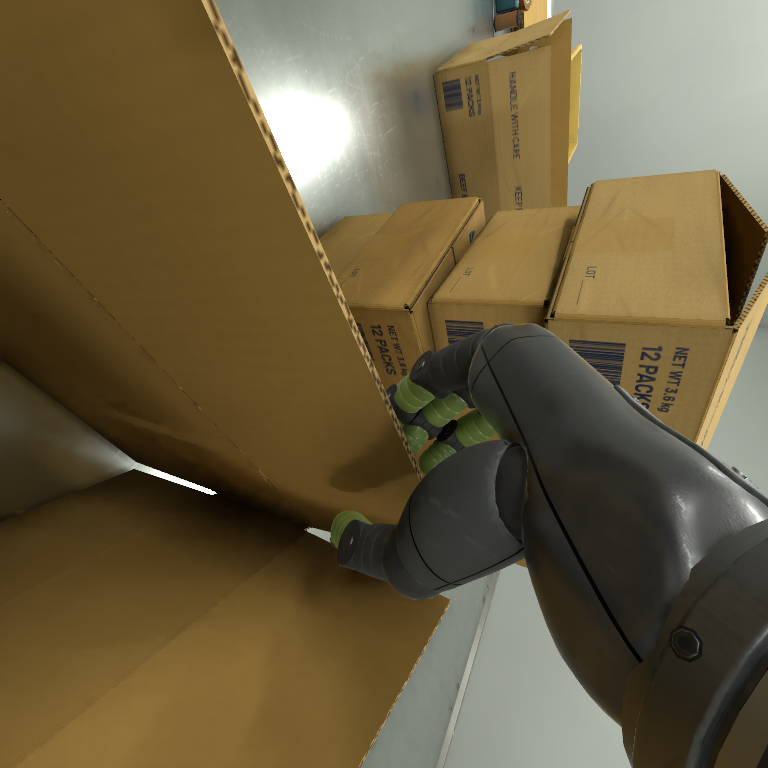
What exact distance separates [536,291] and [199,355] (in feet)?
0.858

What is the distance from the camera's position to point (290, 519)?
0.928ft

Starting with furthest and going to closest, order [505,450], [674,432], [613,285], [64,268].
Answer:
[613,285], [64,268], [505,450], [674,432]

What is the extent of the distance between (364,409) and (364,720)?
0.128 meters

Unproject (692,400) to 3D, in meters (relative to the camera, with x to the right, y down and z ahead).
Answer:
(0.203, 0.011, 0.277)

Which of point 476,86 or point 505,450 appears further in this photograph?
point 476,86

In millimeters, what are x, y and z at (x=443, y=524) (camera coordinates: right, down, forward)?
(14, 34, 101)

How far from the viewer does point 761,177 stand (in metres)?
2.191

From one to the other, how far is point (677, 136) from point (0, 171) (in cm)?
296.5

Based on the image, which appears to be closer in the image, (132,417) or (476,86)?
(132,417)

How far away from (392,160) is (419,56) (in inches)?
7.82

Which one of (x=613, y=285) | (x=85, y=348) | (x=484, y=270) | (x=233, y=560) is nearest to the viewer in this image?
(x=85, y=348)

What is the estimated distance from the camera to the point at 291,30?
45.8cm

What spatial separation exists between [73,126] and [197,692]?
200 mm

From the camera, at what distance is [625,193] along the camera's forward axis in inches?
14.15

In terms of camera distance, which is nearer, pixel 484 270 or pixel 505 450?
pixel 505 450

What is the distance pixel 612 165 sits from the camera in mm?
2439

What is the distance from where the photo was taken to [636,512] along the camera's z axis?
0.069 m

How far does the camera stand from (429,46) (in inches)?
28.68

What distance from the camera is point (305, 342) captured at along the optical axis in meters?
0.123

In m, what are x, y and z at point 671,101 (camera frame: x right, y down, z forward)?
(1.467, -1.441, 2.146)

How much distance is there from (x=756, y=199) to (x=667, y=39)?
0.954 meters

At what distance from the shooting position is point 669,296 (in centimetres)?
25.9
